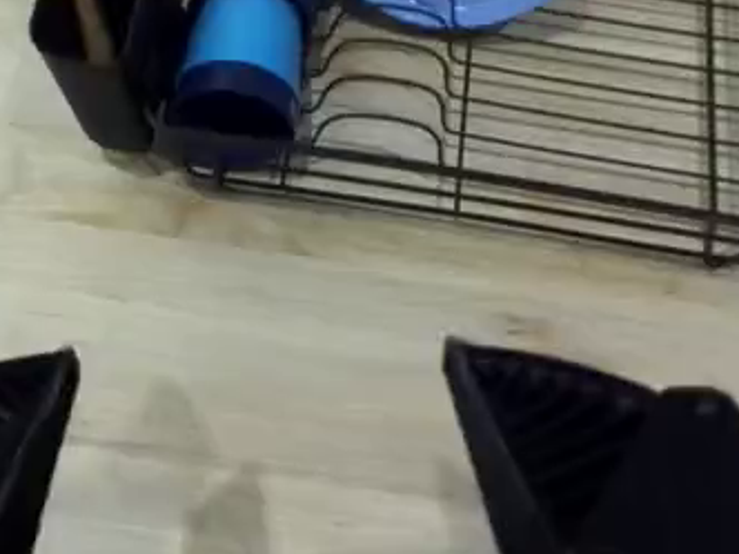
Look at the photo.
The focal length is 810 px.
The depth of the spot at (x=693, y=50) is 604 mm.
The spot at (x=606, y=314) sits 524 mm from the camera.
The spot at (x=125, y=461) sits 450 mm from the camera.
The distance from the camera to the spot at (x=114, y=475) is 446 mm.
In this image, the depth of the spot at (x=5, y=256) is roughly 481 mm.
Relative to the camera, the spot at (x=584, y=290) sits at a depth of 528 mm.
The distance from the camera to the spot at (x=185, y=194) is 513 mm.
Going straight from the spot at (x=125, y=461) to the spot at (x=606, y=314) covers 303 mm.
